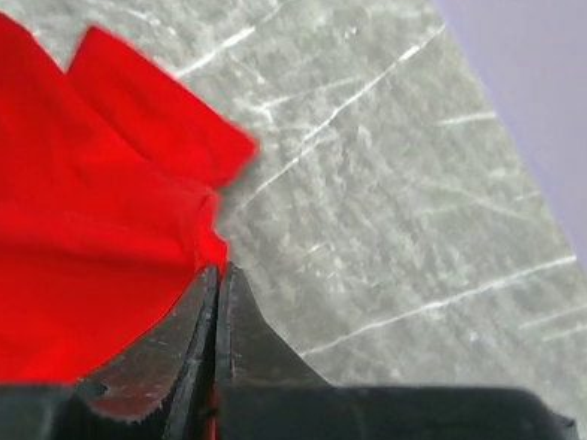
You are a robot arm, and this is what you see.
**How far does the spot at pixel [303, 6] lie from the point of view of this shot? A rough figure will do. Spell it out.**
Four hundred ninety-five millimetres

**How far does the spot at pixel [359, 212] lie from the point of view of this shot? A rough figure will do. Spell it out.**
Four hundred ninety millimetres

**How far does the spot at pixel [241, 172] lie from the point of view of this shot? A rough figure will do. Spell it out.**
Four hundred fifty-nine millimetres

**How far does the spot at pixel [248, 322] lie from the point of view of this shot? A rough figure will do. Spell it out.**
One hundred four millimetres

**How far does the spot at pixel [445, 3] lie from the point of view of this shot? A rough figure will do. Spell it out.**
Five hundred thirty-five millimetres

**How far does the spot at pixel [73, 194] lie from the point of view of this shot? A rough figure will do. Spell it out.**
Three hundred ninety-three millimetres

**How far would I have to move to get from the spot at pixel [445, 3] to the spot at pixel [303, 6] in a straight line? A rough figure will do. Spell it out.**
One hundred thirty-four millimetres

